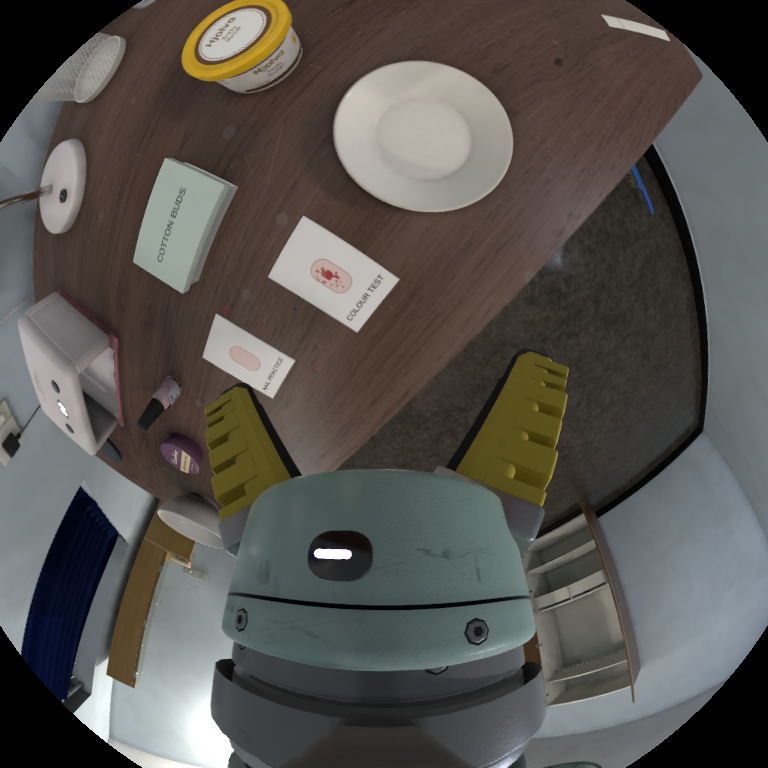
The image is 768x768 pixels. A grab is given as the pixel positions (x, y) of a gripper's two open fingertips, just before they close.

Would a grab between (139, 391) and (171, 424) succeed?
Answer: Yes

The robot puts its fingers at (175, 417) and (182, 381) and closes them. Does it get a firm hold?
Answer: No

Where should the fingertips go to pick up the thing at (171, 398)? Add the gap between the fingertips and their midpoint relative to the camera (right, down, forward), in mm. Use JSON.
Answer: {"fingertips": [[140, 399], [174, 412]], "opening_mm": 51, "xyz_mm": [-235, 23, 214]}

